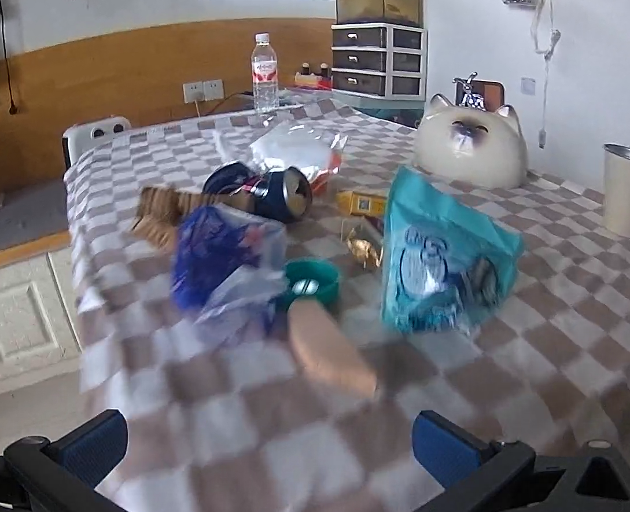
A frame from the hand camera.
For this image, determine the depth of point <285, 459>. around 18.2 cm
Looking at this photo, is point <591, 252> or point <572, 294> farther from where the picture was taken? point <591, 252>
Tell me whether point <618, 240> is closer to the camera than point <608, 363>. no
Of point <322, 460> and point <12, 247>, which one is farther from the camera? point <12, 247>
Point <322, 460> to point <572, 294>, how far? around 26.1 cm
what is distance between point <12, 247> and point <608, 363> around 125.8 cm
